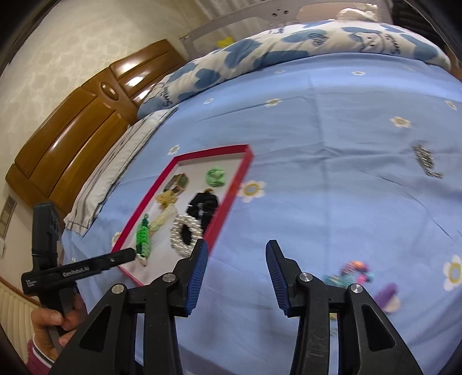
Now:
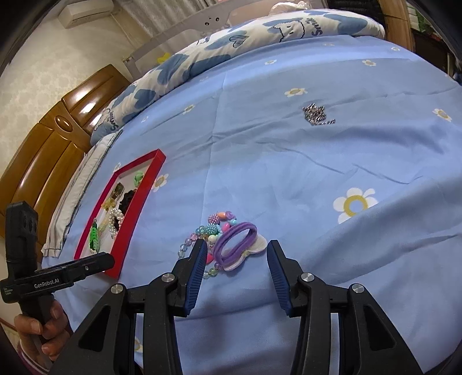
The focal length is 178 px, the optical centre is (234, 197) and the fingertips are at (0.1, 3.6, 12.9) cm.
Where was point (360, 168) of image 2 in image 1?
[460, 236]
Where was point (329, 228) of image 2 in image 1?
[441, 295]
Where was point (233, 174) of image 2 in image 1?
[364, 212]
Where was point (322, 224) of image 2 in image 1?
[435, 287]
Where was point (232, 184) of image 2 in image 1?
[364, 225]
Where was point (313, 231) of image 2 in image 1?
[429, 293]
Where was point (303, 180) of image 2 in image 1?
[426, 237]
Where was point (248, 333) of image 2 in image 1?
out of view
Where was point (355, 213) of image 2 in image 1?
[456, 281]
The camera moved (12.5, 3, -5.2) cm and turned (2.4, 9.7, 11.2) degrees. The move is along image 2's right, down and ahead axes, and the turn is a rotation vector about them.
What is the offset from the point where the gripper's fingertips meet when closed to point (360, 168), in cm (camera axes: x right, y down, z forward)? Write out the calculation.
Match in image 1: (460, 236)
Lens distortion: too large to triangulate
Estimated depth ≈ 16.3 cm
Right of the camera ≈ 14.2 cm
Down from the camera ≈ -3.3 cm
From the fingertips = (right, down, depth) - fingertips = (14.2, -3.3, 16.3) - (0.1, 3.6, 12.9) = (14.1, -6.9, 3.4) cm
Between the fingers? no
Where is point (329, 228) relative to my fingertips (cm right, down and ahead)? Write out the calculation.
Match in image 1: (441, 295)
Lens distortion: too large to triangulate
Estimated depth ≈ 14.6 cm
Right of the camera ≈ 8.7 cm
Down from the camera ≈ 2.8 cm
From the fingertips = (right, down, depth) - fingertips = (8.7, 2.8, 14.6) - (0.1, 3.6, 12.9) = (8.6, -0.8, 1.7) cm
Between the fingers? no
